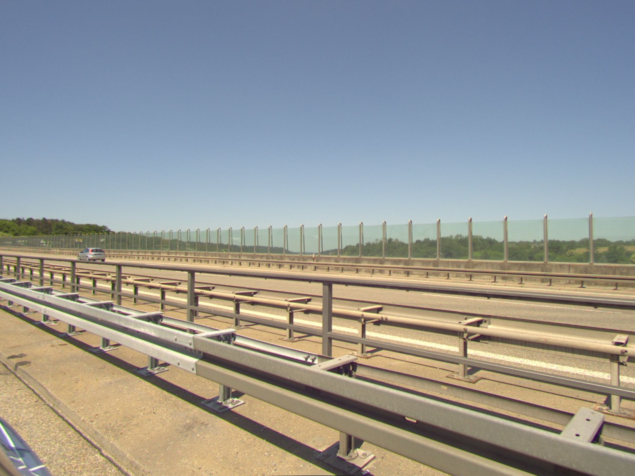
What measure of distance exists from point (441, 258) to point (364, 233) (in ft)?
20.2

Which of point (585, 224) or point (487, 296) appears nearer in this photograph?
point (487, 296)

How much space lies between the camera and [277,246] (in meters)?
34.6

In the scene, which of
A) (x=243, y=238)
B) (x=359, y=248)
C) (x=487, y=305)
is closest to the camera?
(x=487, y=305)

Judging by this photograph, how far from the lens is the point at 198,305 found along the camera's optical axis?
10.5 meters

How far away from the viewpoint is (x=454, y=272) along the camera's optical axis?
74.5ft

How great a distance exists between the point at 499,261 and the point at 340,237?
11.5m

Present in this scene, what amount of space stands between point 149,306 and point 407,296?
853cm

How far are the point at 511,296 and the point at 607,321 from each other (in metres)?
5.58

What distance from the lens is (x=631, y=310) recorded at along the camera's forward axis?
36.5 ft

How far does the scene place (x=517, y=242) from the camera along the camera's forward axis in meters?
21.8

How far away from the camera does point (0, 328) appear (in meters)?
6.56

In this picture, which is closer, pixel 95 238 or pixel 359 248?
pixel 359 248

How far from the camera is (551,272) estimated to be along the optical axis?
67.2 feet

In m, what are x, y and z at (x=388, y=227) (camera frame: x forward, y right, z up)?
(27.25, 4.92, 0.69)

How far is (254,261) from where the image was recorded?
1360 inches

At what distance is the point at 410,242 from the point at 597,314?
1549 cm

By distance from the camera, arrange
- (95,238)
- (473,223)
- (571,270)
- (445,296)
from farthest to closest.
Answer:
(95,238) → (473,223) → (571,270) → (445,296)

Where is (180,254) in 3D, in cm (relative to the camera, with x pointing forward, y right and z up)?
(4517, -1559, -183)

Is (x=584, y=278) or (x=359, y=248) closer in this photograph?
(x=584, y=278)

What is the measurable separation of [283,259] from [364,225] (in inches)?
333

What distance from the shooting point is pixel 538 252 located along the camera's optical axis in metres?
21.1

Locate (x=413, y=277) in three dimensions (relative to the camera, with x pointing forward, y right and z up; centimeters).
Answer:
(2462, 595, -241)
